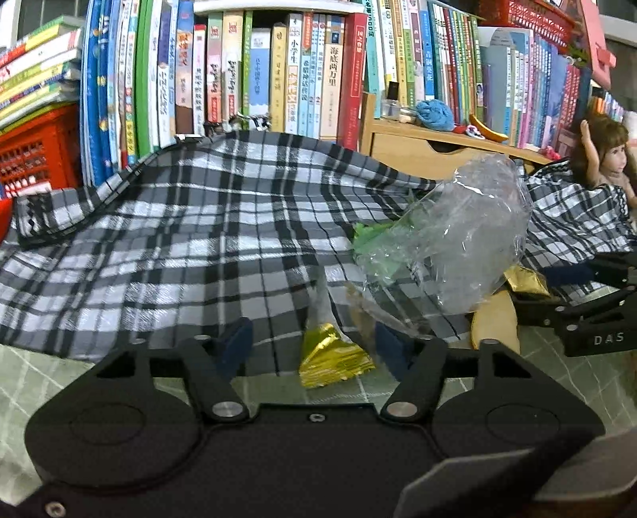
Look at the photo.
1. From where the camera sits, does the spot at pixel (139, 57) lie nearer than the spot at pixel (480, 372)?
nope
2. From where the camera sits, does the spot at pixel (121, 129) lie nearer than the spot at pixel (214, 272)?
nope
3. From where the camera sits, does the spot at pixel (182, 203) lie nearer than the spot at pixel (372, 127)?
yep
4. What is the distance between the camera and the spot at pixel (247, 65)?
around 30.4 cm
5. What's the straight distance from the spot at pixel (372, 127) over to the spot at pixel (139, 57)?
around 30.0 cm
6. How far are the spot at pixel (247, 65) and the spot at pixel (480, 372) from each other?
around 37.1 cm
